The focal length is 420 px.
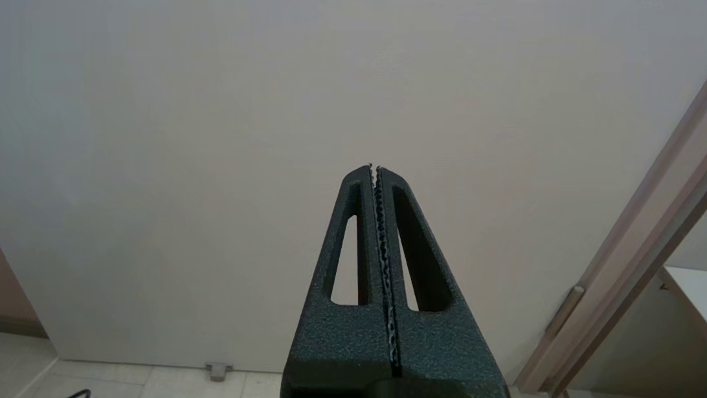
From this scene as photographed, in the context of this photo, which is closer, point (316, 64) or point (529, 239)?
point (316, 64)

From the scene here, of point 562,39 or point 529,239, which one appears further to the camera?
point 529,239

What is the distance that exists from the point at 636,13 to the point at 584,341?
1.776ft

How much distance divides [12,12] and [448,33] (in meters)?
0.451

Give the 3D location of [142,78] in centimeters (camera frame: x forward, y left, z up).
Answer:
(45.6, 23.6, 13.5)

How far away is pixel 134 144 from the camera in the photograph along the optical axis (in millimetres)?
509

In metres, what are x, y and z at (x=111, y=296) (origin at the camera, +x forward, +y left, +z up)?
(0.691, 0.416, -0.168)

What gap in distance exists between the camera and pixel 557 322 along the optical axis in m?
0.707

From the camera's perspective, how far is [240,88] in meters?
0.464

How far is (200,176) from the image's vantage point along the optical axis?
0.537m

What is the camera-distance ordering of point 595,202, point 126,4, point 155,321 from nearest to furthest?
point 126,4, point 595,202, point 155,321

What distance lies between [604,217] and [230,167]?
500mm

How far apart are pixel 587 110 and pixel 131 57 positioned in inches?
20.00

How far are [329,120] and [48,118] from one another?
34.3 centimetres

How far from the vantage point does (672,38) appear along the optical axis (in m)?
0.430

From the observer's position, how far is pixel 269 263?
635 mm

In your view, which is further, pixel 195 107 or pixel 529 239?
pixel 529 239

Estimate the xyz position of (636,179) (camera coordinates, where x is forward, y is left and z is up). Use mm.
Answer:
(536, -353, 24)

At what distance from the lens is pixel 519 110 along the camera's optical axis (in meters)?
0.479

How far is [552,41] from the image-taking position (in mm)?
433

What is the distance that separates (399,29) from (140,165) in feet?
1.183

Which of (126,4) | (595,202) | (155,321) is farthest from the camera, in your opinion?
(155,321)

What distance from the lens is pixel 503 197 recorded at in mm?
555
